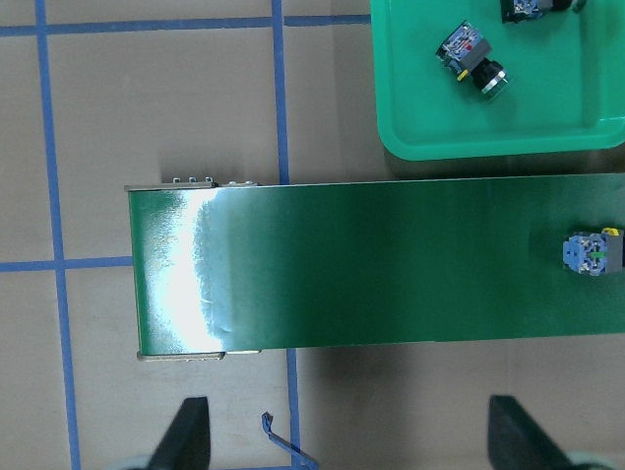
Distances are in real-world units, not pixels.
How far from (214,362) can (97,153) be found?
25.2 cm

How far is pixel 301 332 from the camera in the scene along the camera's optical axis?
1.377ft

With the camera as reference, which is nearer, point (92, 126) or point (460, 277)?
point (460, 277)

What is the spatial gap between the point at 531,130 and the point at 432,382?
0.291 meters

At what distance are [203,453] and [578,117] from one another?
0.501m

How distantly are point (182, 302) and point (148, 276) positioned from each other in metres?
0.039

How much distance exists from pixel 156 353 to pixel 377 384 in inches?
9.23

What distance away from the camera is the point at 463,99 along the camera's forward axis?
18.73 inches

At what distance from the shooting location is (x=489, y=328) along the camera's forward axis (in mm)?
421

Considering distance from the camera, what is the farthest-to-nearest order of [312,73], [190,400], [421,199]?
[312,73] → [421,199] → [190,400]

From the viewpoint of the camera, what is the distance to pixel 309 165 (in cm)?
48.0

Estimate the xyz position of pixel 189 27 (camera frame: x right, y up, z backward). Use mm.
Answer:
(-126, 214, -469)

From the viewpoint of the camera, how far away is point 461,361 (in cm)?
49.7

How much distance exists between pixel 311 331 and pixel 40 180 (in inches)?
12.74

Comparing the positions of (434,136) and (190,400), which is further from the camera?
(434,136)

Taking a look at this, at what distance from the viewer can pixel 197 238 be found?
41.1 centimetres

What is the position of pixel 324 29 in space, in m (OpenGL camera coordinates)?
(0.012, 0.213, -0.471)

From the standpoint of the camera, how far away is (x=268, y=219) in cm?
41.1

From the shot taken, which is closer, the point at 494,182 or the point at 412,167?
the point at 494,182

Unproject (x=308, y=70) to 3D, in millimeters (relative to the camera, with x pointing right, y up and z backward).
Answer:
(-4, 171, -473)

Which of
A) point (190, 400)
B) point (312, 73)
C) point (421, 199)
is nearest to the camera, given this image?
point (190, 400)

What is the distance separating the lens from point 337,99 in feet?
1.561

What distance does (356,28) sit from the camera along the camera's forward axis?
1.545 feet
